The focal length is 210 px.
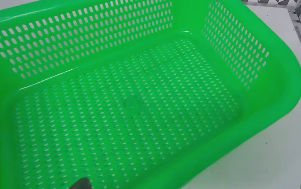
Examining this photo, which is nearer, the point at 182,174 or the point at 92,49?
the point at 182,174

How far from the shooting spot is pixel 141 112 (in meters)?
0.314

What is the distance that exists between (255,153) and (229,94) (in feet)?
0.293

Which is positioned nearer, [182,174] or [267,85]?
[182,174]

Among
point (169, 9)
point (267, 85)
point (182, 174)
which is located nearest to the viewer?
point (182, 174)

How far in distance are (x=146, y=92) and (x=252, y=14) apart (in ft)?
0.635

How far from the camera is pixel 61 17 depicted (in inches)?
11.38

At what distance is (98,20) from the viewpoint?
1.034 ft

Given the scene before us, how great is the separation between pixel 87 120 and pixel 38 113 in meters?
0.068

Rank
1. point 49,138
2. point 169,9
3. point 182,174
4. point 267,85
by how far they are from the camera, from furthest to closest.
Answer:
point 169,9
point 49,138
point 267,85
point 182,174

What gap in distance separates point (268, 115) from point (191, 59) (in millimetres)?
184

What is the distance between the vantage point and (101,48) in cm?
35.1

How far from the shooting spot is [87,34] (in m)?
0.326

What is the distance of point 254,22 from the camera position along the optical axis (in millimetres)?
272

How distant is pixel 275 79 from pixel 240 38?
0.078 meters

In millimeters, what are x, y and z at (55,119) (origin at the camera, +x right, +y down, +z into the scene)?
(-126, 30, 316)

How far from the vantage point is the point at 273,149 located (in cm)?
31.0

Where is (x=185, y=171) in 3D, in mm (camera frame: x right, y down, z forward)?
(31, 58, 178)

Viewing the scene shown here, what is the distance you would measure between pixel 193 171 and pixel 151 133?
0.405ft

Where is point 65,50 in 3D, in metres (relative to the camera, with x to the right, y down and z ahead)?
(-0.124, -0.062, 0.330)

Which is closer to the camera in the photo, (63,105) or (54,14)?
(54,14)

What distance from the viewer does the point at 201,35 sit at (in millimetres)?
373

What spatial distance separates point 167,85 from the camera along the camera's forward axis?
0.334 m
